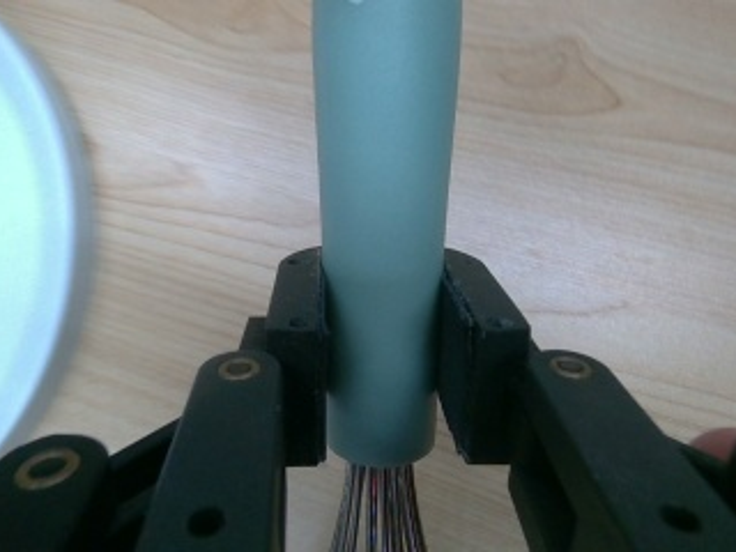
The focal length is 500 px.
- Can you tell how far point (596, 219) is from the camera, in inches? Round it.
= 6
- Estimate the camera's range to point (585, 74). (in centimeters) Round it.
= 16
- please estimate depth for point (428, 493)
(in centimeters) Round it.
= 16
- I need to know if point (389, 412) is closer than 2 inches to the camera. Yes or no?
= no
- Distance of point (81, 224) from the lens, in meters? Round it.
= 0.16
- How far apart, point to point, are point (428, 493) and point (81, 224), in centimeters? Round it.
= 14
